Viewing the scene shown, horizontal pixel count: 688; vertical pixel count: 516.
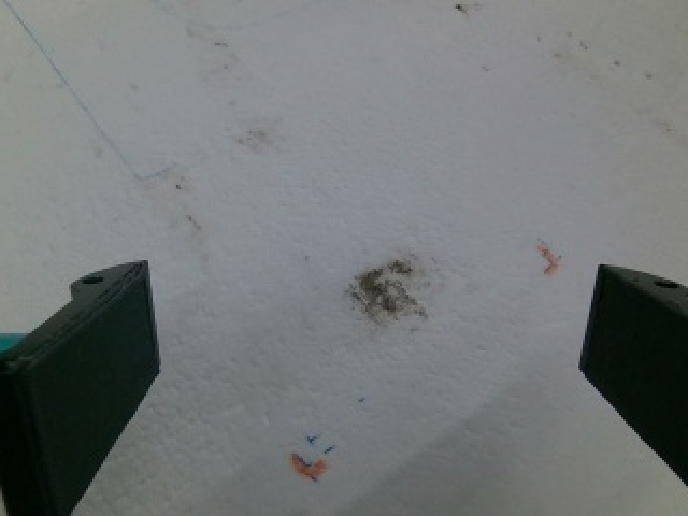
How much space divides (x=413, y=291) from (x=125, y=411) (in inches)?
3.43

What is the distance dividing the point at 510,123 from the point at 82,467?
178mm

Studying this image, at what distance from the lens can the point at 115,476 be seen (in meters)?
0.106

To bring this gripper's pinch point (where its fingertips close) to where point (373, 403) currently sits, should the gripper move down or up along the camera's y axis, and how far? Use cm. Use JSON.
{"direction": "down", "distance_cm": 3.2}

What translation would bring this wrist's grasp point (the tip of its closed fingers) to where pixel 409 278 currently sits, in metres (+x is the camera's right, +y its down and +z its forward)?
(0.015, 0.000, 0.030)

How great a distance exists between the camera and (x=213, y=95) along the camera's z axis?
0.173 m

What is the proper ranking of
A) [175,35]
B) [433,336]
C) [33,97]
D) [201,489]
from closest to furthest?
[201,489]
[433,336]
[33,97]
[175,35]

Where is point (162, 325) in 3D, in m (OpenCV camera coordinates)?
(-0.050, 0.019, 0.125)

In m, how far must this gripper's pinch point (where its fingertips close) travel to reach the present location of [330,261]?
0.032

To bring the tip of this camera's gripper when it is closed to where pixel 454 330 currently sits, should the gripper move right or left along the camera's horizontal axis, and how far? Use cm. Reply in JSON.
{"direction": "right", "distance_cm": 2.7}

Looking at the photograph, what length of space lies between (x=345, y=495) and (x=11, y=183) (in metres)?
0.137

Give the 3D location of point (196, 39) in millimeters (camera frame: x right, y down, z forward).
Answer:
(-61, -91, 189)

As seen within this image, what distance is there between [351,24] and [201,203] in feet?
0.379

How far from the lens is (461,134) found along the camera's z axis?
0.178 meters

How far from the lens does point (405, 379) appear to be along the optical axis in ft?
0.417

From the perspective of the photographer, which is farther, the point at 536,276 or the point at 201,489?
the point at 536,276

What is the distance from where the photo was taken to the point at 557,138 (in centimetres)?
18.3

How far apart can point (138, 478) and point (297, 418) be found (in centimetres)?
4.0

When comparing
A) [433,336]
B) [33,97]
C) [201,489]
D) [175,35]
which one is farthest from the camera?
[175,35]

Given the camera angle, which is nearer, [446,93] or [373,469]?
[373,469]

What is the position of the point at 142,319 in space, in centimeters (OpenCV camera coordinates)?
(-3.8, 1.2, 8.6)

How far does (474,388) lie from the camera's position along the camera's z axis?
0.128m

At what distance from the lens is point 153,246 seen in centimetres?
13.7

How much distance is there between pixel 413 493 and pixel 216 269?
0.080m

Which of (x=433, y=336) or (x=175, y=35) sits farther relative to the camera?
(x=175, y=35)

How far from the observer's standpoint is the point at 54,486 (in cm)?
5.9

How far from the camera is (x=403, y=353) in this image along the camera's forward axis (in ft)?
0.428
